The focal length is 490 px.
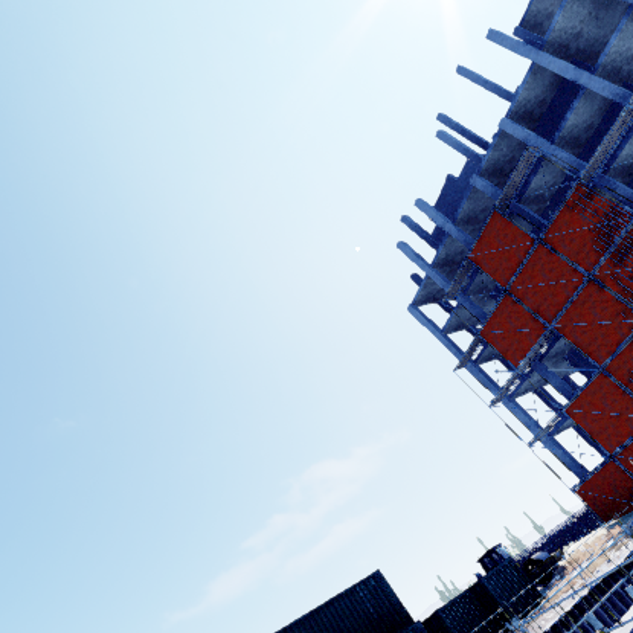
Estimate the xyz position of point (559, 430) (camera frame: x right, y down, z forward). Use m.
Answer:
(18.00, 8.71, 35.81)

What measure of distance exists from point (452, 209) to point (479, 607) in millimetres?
33064

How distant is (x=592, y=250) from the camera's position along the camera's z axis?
2992cm

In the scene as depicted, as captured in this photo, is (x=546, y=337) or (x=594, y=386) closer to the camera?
(x=594, y=386)

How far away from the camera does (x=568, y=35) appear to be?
33911 mm

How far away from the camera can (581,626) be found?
51.5ft

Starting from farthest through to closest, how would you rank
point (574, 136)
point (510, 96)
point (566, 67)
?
point (510, 96)
point (574, 136)
point (566, 67)

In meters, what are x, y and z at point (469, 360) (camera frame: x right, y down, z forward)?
(12.39, 3.88, 39.84)

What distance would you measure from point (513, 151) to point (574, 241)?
1089 cm

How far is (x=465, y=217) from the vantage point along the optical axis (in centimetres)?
4058

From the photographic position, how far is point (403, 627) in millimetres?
18721

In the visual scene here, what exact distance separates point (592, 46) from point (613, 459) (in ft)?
90.5

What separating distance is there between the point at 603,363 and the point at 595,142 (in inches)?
600

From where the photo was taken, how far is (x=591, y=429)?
31.0 meters

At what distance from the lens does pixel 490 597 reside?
21444 millimetres

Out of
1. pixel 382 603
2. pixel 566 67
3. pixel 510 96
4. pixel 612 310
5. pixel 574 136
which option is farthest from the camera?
pixel 510 96

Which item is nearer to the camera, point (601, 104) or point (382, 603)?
point (382, 603)

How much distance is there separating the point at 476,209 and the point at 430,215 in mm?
3535

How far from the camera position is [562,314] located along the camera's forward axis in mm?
31739

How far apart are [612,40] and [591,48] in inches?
255

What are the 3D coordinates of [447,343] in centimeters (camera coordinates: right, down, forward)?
(1118, 265, 4198)

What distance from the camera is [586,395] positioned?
1222 inches

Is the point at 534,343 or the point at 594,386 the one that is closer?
the point at 594,386
